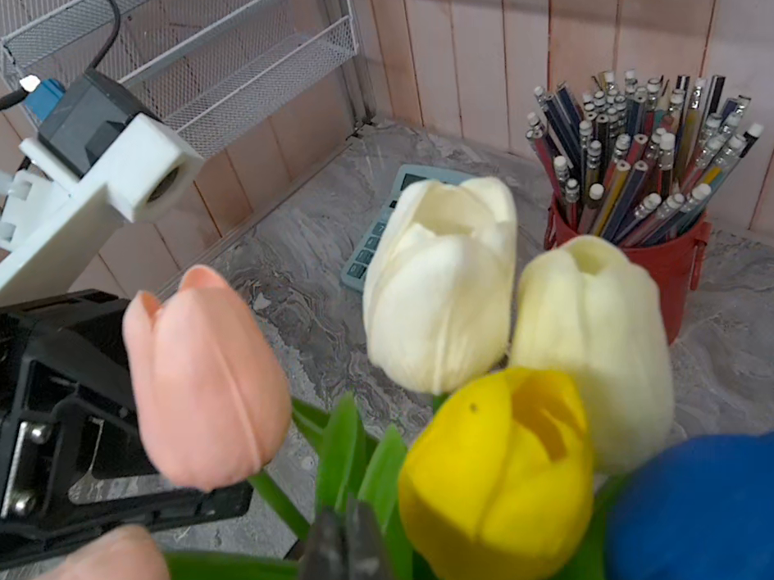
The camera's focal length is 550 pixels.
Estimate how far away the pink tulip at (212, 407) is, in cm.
11.9
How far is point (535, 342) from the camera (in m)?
0.11
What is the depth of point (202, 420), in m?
0.12
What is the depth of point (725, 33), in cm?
44.1
